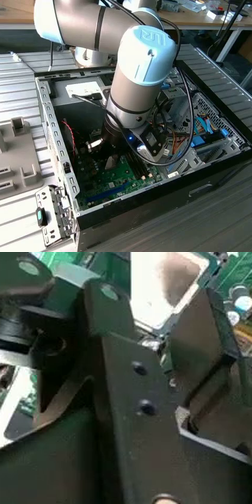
Between the cpu seen at <163, 281> and the spot at <185, 272>, the distance is 0.3 inches.
The Euclidean distance from the spot at <156, 458> to the spot at <128, 423> measures 0.3 inches.
As for the cpu seen at <163, 281> and the spot at <78, 387>, the farther away is the cpu seen at <163, 281>.
Measured from the camera, the spot at <231, 396> is 4.6 inches away.
Taking depth into account, the spot at <231, 396> and the spot at <116, 262> are 2.0 inches apart.
The depth at the spot at <185, 272> is 6.2 inches.
Comparing the spot at <116, 262> and the spot at <128, 423>, the smaller distance from the camera belongs to the spot at <128, 423>.
